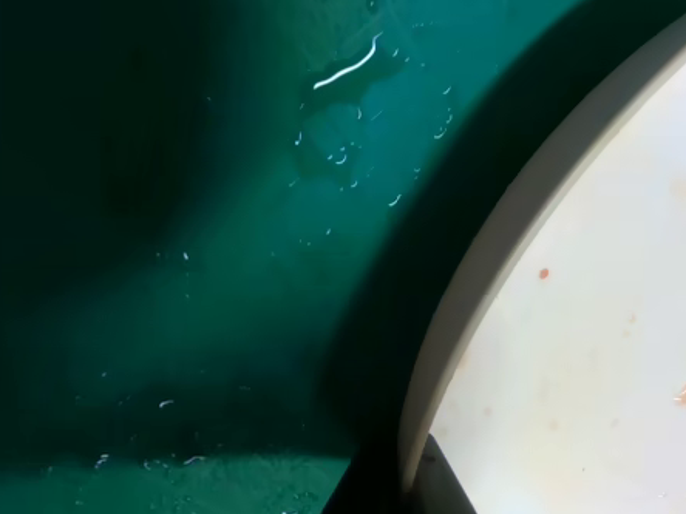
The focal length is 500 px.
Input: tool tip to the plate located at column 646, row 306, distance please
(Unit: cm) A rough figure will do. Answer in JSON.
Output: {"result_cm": 6}
